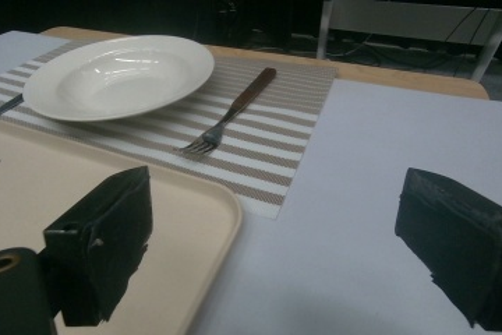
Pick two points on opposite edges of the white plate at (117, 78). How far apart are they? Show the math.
Physical size ≈ 20.8 cm
Opposite edges: (24, 94), (214, 62)
Apparent size = sqrt((214 - 24)^2 + (94 - 62)^2) = 193 px
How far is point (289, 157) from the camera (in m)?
0.283
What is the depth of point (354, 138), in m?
0.299
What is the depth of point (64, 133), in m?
0.323
